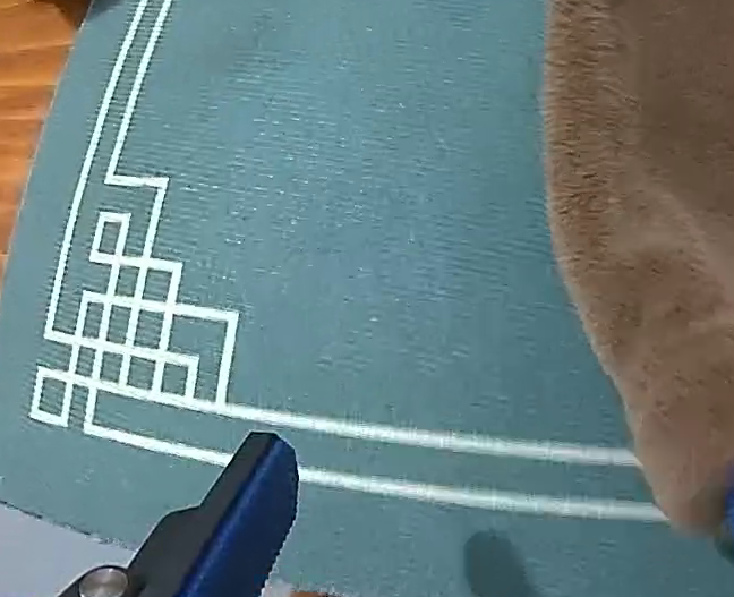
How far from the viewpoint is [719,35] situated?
164 millimetres

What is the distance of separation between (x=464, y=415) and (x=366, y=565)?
1.87 inches

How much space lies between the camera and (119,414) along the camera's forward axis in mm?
201

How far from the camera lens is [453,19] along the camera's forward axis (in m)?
0.205

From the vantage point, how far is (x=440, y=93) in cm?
20.0

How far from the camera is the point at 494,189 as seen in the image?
0.618 feet

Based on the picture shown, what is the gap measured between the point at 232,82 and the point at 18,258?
0.098 meters

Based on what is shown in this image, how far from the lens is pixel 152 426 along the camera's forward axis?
197 mm

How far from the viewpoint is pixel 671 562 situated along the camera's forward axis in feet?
0.499

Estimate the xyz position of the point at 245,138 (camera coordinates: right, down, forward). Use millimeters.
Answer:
(-39, -49, 212)

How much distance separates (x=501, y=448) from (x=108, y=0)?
21.9cm

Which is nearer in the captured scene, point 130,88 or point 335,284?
point 335,284

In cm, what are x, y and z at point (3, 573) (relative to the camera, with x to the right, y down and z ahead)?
(-64.7, 46.8, 101.9)

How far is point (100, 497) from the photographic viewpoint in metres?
0.197

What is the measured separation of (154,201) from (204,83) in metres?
0.043

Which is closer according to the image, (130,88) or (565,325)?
(565,325)

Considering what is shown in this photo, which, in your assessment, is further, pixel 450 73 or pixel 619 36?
pixel 450 73
